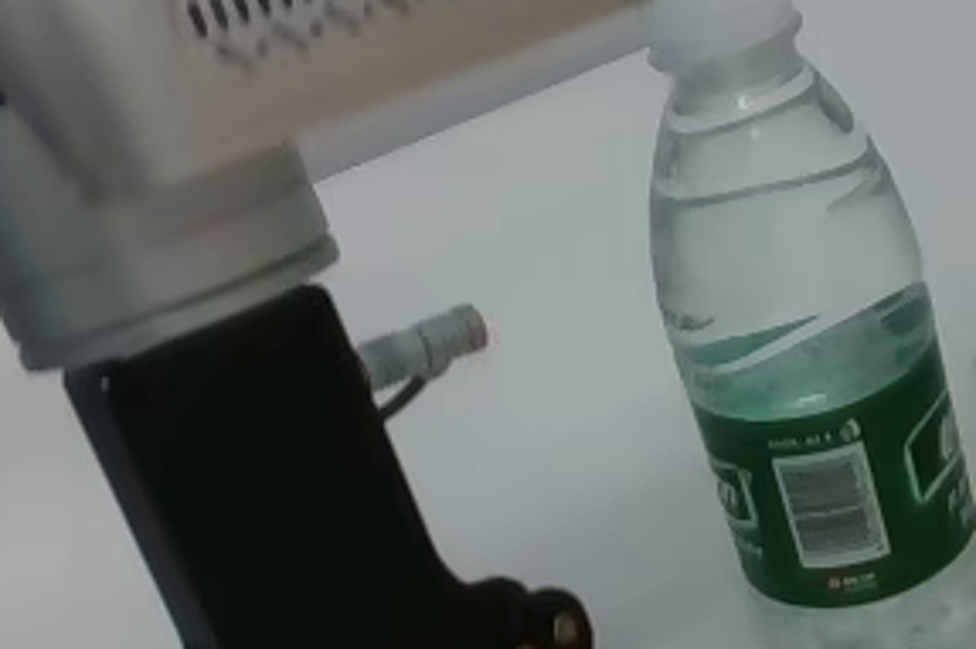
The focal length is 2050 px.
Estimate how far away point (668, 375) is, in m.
0.67
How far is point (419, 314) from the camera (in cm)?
75.0
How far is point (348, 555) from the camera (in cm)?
34.0
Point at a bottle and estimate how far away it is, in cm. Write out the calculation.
Pixel: (817, 365)
Edge pixels: (669, 339), (923, 276)
Size in the image = √((923 - 669)² + (339 - 276)²) = 262 px
True size ≈ 5.8 cm
Distance from the camera = focal length × true size / size in the image = 2050 × 5.8 / 262 = 45.4 cm
